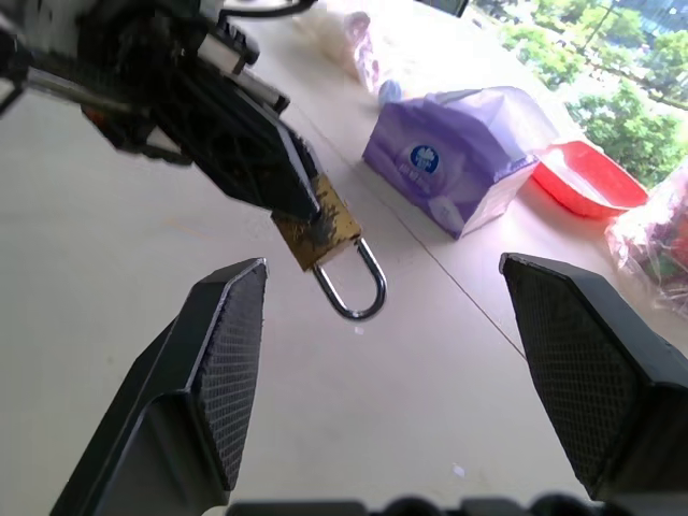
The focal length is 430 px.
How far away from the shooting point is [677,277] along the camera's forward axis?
1.138ft

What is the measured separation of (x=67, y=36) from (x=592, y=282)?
160mm

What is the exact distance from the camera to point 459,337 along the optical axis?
28.5cm

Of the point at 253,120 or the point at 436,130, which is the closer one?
the point at 253,120

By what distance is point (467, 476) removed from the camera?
221 millimetres

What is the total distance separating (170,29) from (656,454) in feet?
0.531

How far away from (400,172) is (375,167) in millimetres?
27

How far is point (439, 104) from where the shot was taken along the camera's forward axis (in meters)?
0.334

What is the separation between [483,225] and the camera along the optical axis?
37.4cm

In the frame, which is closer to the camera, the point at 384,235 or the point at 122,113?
the point at 122,113

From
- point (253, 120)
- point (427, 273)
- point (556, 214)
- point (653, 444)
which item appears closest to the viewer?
point (653, 444)

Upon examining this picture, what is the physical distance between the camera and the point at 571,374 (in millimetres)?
73

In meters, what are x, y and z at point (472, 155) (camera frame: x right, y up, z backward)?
(0.101, 0.078, -0.319)

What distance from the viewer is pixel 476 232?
36.6 centimetres

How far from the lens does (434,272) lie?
319 mm

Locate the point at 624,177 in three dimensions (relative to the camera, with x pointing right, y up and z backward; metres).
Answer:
(0.323, 0.091, -0.475)

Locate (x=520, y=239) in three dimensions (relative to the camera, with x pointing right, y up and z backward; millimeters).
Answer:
(164, 17, -381)

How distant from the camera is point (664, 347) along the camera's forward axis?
0.203 ft

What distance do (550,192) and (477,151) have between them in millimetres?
173

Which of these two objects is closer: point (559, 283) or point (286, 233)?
point (559, 283)

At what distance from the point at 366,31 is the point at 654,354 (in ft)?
1.726

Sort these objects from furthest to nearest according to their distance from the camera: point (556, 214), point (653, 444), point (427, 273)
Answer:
point (556, 214)
point (427, 273)
point (653, 444)
